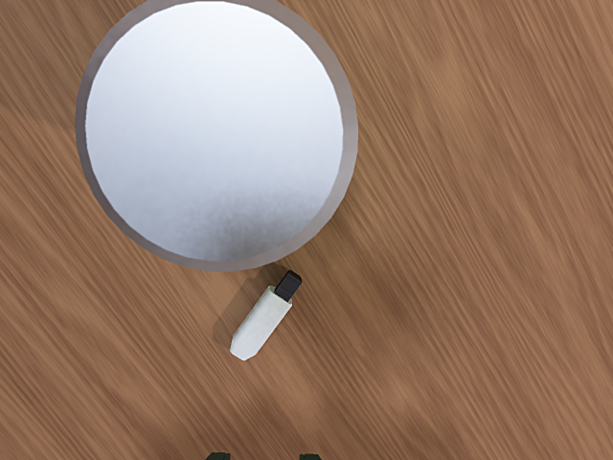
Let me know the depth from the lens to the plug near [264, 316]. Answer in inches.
9.9 inches
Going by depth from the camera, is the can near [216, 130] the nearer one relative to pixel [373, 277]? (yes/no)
yes
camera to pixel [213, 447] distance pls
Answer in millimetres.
279 millimetres
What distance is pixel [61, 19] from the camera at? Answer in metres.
0.227 metres
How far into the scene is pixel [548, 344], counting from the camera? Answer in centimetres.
26.8 centimetres
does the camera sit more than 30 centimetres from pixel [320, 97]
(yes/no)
no
